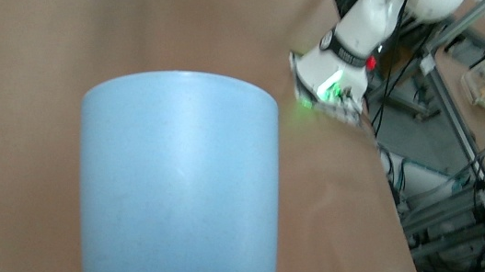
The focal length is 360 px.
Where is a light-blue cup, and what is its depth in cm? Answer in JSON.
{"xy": [180, 144], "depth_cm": 10.0}
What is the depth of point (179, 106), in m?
0.101
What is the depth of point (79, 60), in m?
0.668
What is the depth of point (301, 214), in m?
0.721
